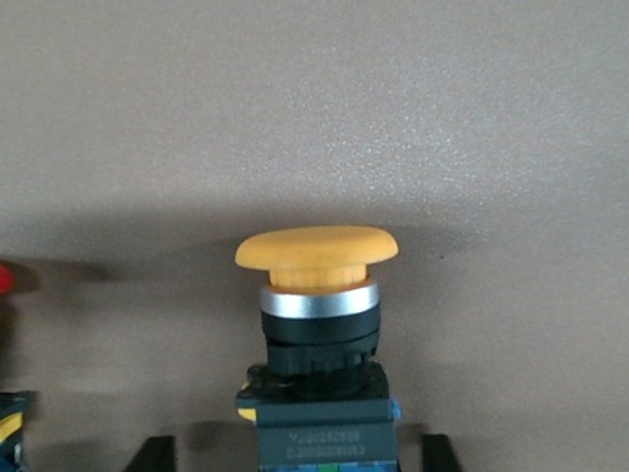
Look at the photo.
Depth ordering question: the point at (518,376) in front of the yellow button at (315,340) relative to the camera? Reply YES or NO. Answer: NO
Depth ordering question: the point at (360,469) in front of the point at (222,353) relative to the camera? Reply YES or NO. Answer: YES
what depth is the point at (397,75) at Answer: Estimated at 0.155 meters.
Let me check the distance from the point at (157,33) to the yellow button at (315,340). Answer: approx 0.094 meters
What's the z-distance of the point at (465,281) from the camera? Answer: 0.158 meters.
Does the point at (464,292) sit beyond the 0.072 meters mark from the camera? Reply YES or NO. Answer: YES
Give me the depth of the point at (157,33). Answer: It's 0.156 meters away.
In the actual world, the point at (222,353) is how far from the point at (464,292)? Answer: approx 0.072 meters
